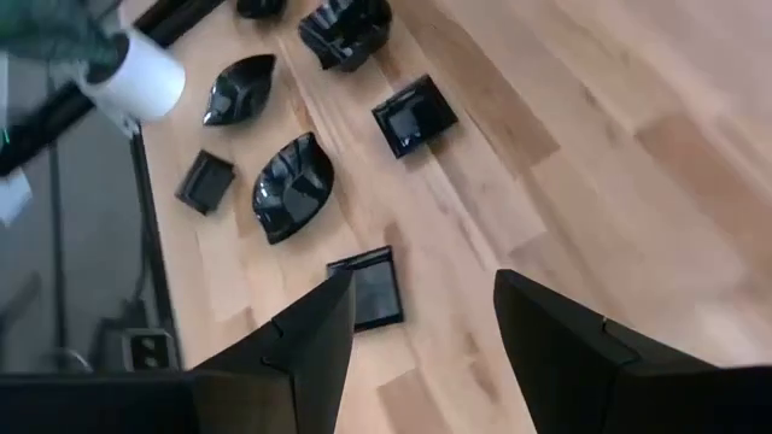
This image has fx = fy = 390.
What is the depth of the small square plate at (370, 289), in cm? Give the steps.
Actual span ≈ 6.2 cm
Opposite edges: (358, 255), (375, 326)
Span in pixels = √((375 − 358)² + (326 − 255)²) = 73 px
Distance from the camera = focal length × actual span ÷ span in pixels = 390 × 6.2 ÷ 73 = 33.1 cm
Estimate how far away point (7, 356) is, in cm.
49.4
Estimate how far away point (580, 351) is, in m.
0.066
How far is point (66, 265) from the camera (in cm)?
50.4
